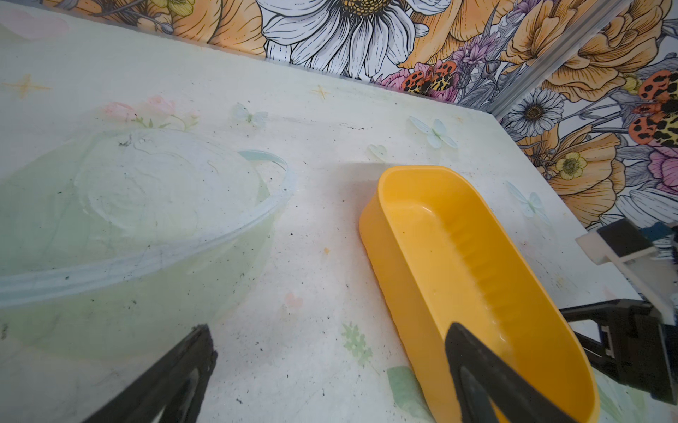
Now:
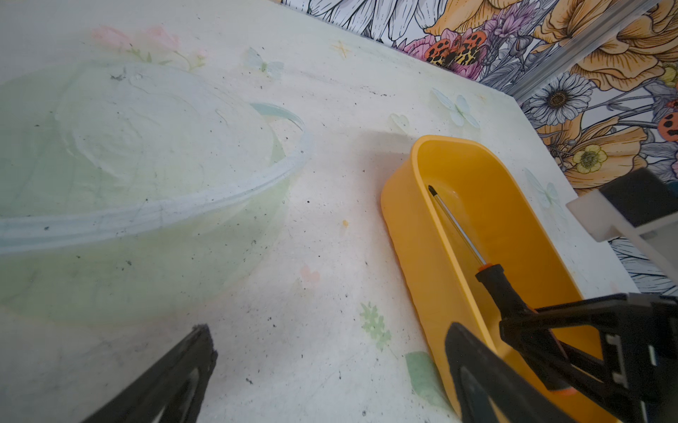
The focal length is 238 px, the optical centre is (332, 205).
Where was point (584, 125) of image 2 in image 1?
[561, 134]
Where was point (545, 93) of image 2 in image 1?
[521, 108]
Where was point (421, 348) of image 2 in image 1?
[402, 363]
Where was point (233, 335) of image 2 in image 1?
[224, 360]
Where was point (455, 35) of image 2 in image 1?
[426, 66]
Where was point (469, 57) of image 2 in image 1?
[444, 83]
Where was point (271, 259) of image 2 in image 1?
[258, 289]
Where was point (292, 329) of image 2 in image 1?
[277, 351]
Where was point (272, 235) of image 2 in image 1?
[258, 267]
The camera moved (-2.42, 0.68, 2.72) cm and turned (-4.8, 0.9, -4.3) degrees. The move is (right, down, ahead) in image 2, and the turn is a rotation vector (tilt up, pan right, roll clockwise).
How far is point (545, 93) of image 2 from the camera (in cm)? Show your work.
In image 1: (521, 108)
Lens distortion: small
With the camera's turn undone = (521, 108) rotated by (4.8, -0.9, 4.3) degrees = (529, 100)
Disparity in x = 529 − 545 = -16 px
Pixels from centre = 529 − 332 = 197 px
Depth = (focal length × move right − pixels from centre × move ahead) ÷ disparity = (238 × (-2.42) − 197 × 2.72) ÷ (-16) = (-575.96 − 535.84) ÷ (-16) = -1111.8 ÷ (-16) = 69.5 cm
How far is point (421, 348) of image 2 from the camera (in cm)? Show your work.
In image 1: (402, 363)
Lens distortion: small, but non-square pixels can throw off triangulation
Depth ≈ 20.1 cm
